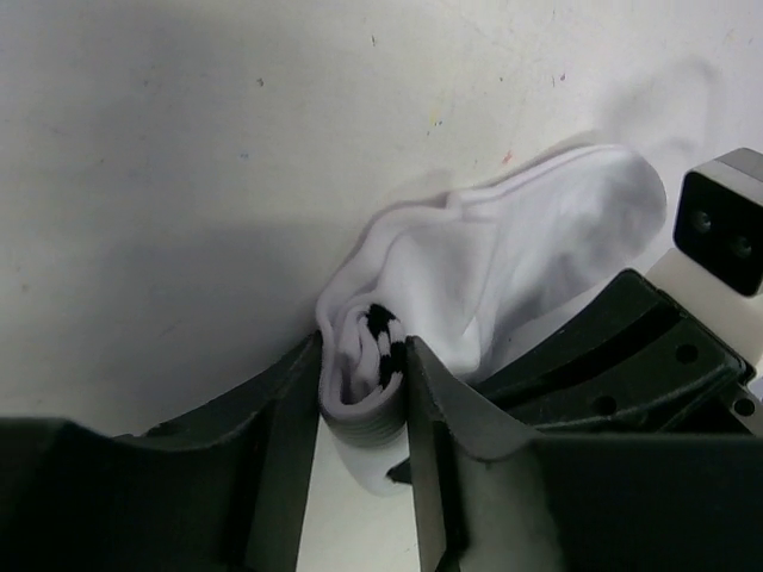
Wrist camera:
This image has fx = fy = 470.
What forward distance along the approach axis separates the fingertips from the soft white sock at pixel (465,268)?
0.04 metres.
